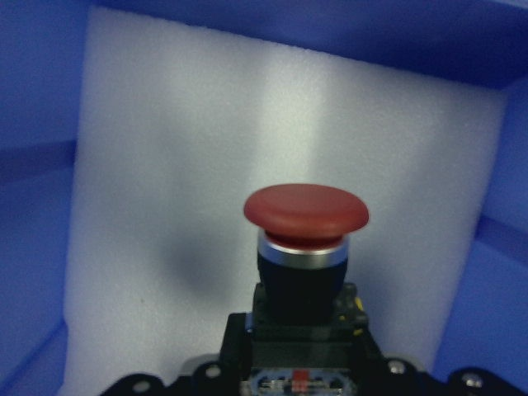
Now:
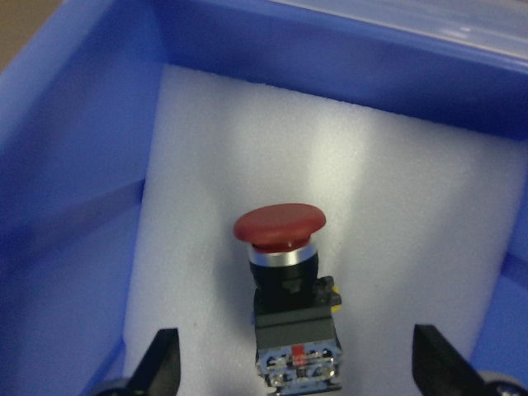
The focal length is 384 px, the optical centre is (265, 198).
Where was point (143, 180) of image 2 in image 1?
[73, 140]
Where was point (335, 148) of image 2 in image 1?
[288, 101]
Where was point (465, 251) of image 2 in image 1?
[435, 213]
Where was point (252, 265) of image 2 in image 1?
moved
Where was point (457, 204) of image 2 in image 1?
[425, 161]
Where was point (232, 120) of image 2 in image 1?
[171, 70]
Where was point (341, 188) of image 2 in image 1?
[296, 146]
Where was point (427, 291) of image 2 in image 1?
[395, 258]
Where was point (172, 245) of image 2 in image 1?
[111, 214]
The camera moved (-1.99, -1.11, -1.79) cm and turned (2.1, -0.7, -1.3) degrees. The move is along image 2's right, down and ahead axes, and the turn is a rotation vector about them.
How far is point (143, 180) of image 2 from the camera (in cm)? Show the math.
In image 1: (73, 140)
Lens distortion: small
Without the rotation = (73, 140) rotated by (-2.1, 0.7, 1.3) degrees = (81, 150)
Parallax in x = 81 - 143 = -62 px
Pixels from centre = 81 - 265 = -184 px
Depth = (focal length * move right - pixels from centre * move ahead) / parallax = (384 * (-1.99) - (-184) * (-1.79)) / (-62) = (-764.16 - 329.36) / (-62) = -1093.52 / (-62) = 17.6 cm
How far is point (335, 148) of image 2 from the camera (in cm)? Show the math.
In image 1: (288, 101)
Lens distortion: small
Without the rotation = (288, 101) rotated by (-2.1, 0.7, 1.3) degrees = (295, 116)
Parallax in x = 295 - 335 = -40 px
Pixels from centre = 295 - 265 = 30 px
Depth = (focal length * move right - pixels from centre * move ahead) / parallax = (384 * (-1.99) - 30 * (-1.79)) / (-40) = (-764.16 - (-53.7)) / (-40) = -710.46 / (-40) = 17.8 cm
